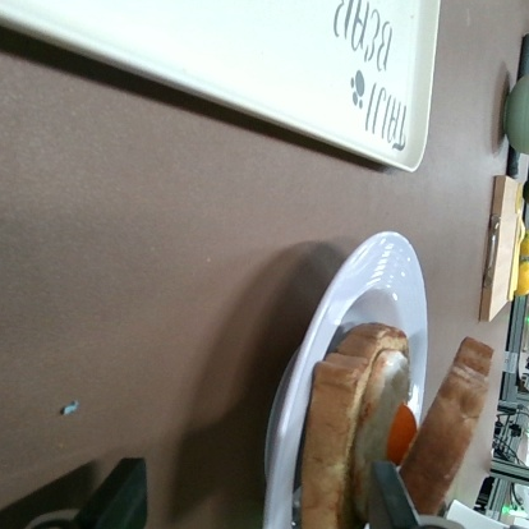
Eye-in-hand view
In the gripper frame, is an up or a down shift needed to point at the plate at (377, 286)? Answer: Shift up.
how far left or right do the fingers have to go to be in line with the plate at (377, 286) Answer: About 5.8 cm right, I think.
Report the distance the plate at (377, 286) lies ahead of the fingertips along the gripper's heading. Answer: Still 10.9 cm.
